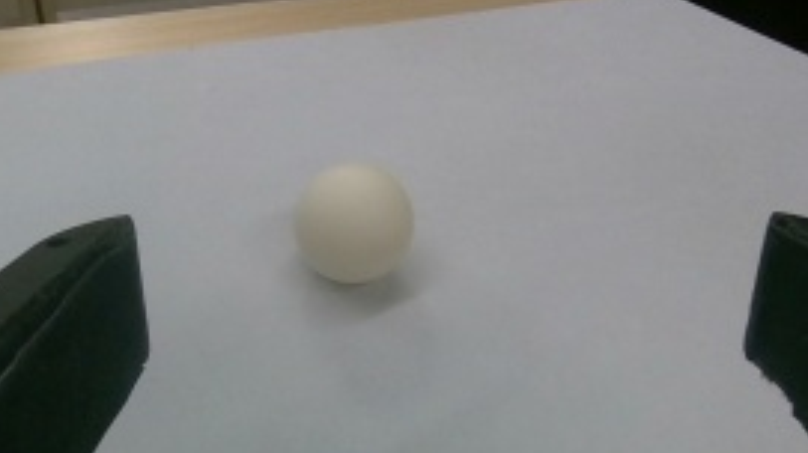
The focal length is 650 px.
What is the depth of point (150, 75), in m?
0.314
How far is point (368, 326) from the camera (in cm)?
20.8
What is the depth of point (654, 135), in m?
0.332
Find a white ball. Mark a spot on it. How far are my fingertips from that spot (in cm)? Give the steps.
Where the fingertips would meet: at (434, 243), depth ≈ 11.4 cm
White ball: at (353, 213), depth ≈ 20.1 cm
Ahead = object depth - fingertip depth = 20.1 - 11.4 = 8.7 cm
Right of the fingertips ≈ -1.8 cm
Down from the fingertips ≈ -0.4 cm
Distance = √(ahead² + right² + down²) = √(8.7² + (-1.8)² + (-0.4)²) = 8.9 cm
